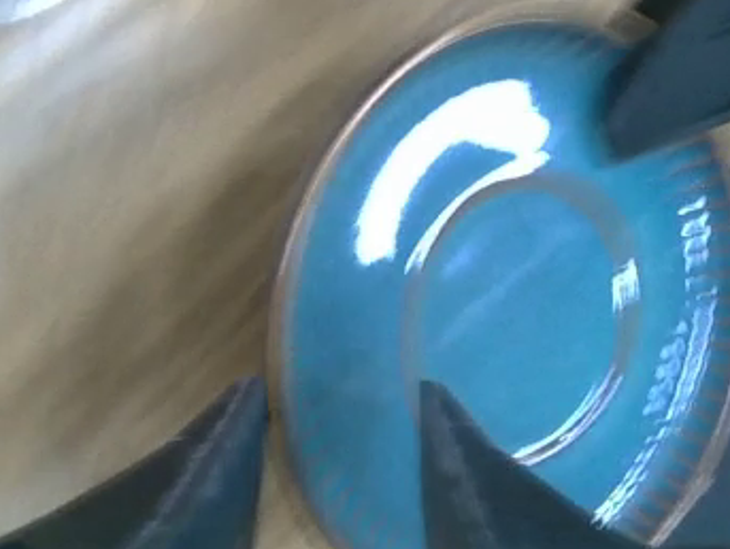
- measured depth of the surface at (15,137): 0.191 metres
- 3D dist the surface at (714,190) to the surface at (409,398): 0.096 metres
- the surface at (230,513)/the surface at (409,398) farther from lens: The surface at (409,398)
- depth of the surface at (643,186): 0.208 metres
- the surface at (237,150) depth estimate: 0.226 metres
- the surface at (714,190) camera depth: 0.210 metres
- the surface at (316,124) depth: 0.240 metres
